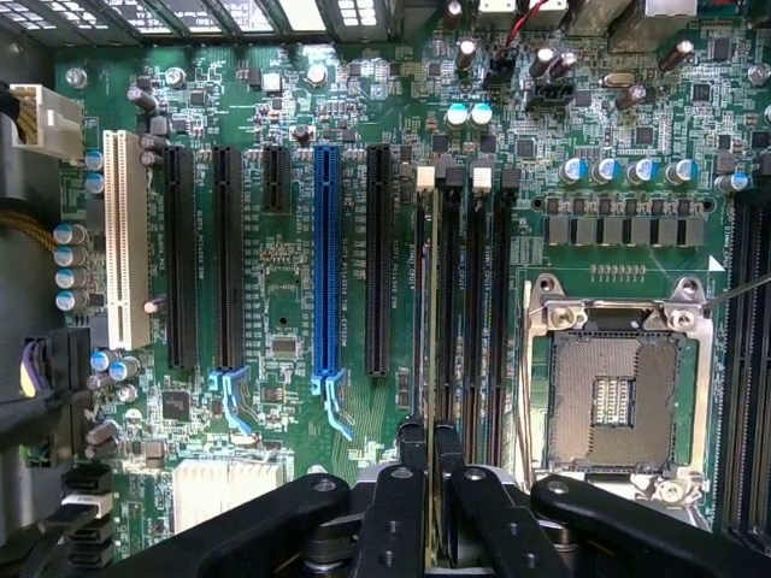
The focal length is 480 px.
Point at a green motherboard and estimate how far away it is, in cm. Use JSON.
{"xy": [289, 313], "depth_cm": 19.8}
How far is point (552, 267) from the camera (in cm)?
19.0
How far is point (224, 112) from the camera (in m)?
0.19
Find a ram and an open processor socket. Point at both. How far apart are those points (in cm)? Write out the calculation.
Ram: at (428, 313), depth ≈ 19.1 cm
Open processor socket: at (614, 405), depth ≈ 19.2 cm
Gap in the image plane ≈ 8.5 cm
Depth gap = 19.2 - 19.1 = 0.1 cm
Total distance = √(gap in the image plane² + depth gap²) = √(8.5² + 0.1²) = 8.5 cm
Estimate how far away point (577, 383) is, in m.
0.19
